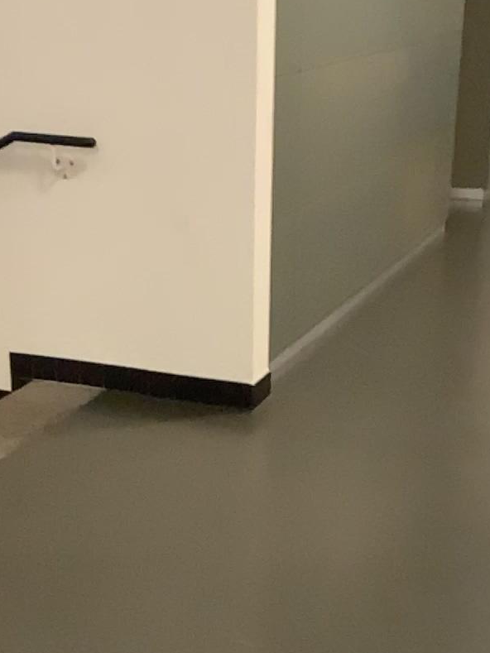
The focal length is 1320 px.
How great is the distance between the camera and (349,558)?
3.41 metres

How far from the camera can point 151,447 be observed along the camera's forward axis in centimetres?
420

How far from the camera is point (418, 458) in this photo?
409 centimetres

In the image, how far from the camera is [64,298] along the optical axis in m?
4.78

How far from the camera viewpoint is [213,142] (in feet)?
14.4

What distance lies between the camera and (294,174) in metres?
4.86

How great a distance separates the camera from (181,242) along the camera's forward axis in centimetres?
455

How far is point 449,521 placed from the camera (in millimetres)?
3634

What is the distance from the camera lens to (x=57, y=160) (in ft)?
15.2
